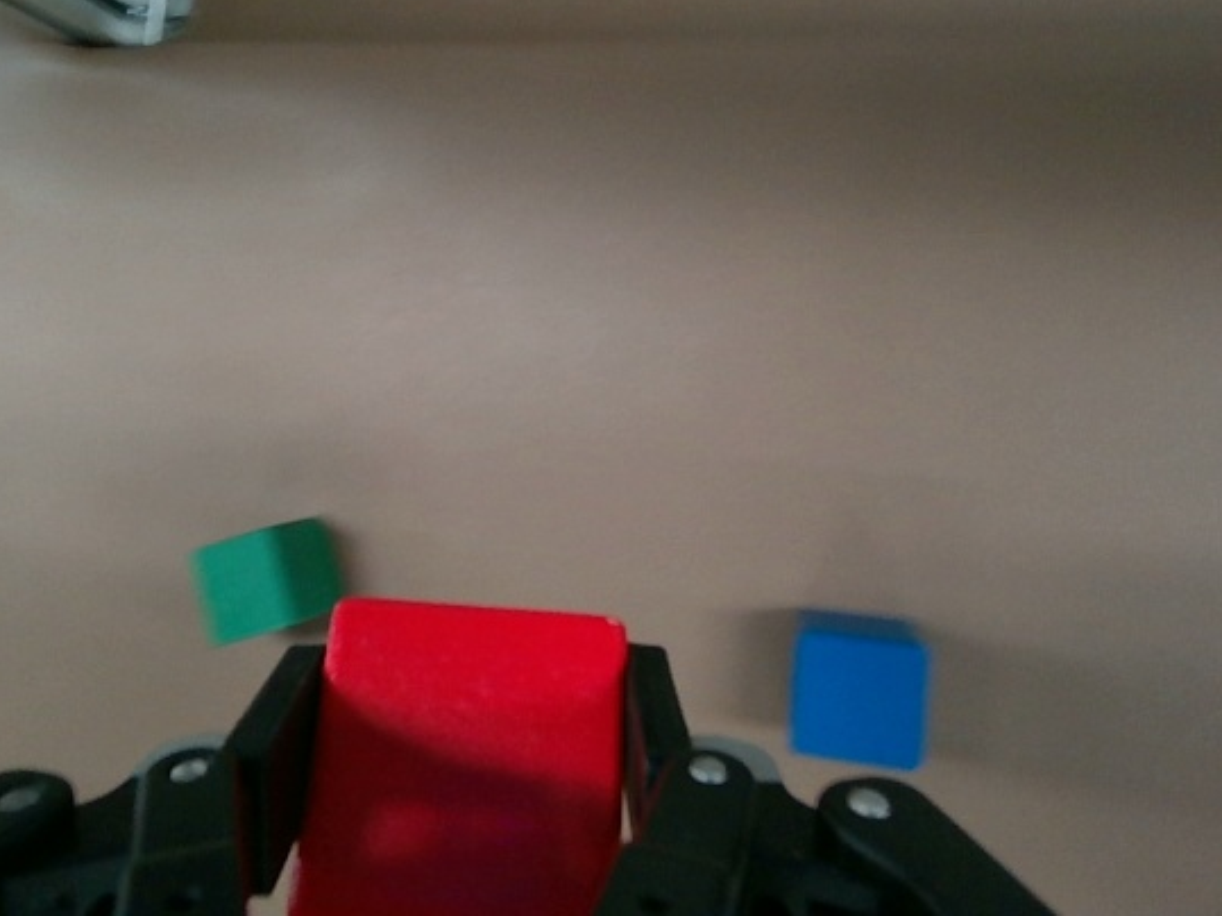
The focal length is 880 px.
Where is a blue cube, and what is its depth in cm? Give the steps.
Position in the image: (862, 685)
Opposite edges: (789, 686), (927, 696)
Span in pixels = √((927 − 789)² + (696 − 686)²) = 138 px
Physical span ≈ 5.1 cm
Depth = focal length × physical span / span in pixels = 880 × 5.1 / 138 = 32.5 cm
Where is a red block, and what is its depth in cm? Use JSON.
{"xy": [470, 738], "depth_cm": 13.5}
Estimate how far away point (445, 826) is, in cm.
13.1
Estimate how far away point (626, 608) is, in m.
0.422
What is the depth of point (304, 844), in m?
0.131
